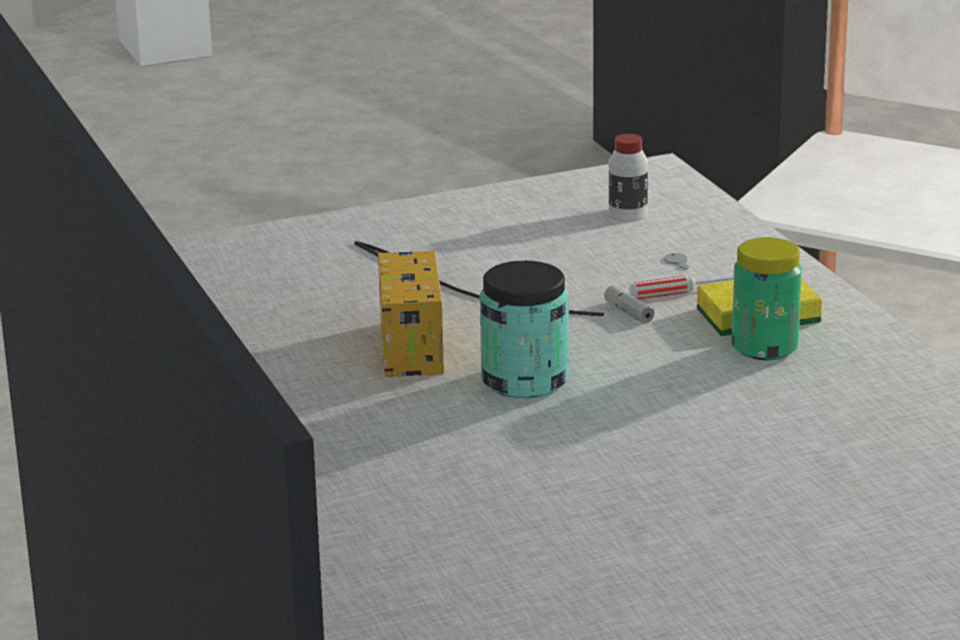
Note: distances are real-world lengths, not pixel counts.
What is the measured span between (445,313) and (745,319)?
0.32 m

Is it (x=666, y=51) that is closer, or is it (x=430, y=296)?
(x=430, y=296)

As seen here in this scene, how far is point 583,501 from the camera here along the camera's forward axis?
2083 mm

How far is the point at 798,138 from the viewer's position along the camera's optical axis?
14.247 feet

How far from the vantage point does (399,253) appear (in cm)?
238.7

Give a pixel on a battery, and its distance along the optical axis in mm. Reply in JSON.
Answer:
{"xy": [629, 304], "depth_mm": 2419}

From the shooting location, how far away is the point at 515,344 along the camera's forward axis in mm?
2235

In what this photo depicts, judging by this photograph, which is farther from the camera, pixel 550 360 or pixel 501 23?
pixel 501 23

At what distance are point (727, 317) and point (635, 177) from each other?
312mm

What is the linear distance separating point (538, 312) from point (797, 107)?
2.19 meters

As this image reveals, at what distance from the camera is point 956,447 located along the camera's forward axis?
2161mm

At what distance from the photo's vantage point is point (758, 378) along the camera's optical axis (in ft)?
7.53

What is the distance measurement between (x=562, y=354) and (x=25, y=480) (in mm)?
722

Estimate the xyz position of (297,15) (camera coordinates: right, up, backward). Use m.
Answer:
(-0.462, 0.771, -5.985)

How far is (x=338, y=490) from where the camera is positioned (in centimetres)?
210.9

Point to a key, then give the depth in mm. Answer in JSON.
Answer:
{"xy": [677, 260], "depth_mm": 2547}

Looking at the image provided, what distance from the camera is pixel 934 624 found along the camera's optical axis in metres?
1.89

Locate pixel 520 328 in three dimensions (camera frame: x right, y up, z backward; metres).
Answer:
(0.038, -0.008, -2.227)
